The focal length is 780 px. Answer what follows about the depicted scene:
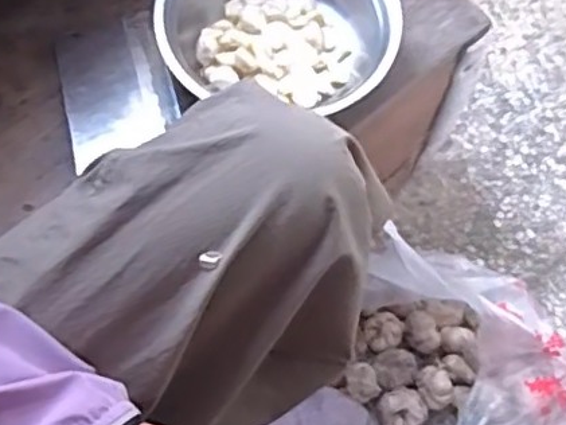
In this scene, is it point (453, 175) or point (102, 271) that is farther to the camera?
point (453, 175)

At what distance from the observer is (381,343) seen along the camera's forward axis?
85.7 centimetres

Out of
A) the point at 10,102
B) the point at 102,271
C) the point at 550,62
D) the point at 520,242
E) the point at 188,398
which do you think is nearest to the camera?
the point at 102,271

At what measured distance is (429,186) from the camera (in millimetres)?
954

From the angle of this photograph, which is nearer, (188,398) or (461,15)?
(188,398)

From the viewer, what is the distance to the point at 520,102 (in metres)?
1.02

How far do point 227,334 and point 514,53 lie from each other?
74.2 centimetres

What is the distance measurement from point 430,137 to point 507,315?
215mm

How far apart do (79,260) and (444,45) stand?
0.43 meters

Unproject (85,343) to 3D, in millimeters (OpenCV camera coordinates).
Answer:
(-110, 73, 435)

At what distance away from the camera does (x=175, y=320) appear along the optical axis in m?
0.43

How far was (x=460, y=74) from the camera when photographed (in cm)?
77.1

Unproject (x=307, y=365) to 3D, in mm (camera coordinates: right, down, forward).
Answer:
(17, 104, 531)

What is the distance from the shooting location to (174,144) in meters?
0.44

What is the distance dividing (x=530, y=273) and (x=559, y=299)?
0.145 feet

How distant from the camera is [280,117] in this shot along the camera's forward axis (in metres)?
0.44

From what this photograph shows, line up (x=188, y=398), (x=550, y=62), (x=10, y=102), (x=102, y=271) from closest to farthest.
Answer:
(x=102, y=271) → (x=188, y=398) → (x=10, y=102) → (x=550, y=62)

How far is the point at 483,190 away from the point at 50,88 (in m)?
0.53

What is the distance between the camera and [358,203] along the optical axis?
18.27 inches

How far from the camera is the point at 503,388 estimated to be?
2.544 feet

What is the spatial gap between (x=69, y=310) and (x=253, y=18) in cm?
36.1

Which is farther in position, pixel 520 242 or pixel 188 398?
pixel 520 242

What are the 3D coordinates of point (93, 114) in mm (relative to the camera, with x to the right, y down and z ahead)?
(-161, -83, 672)
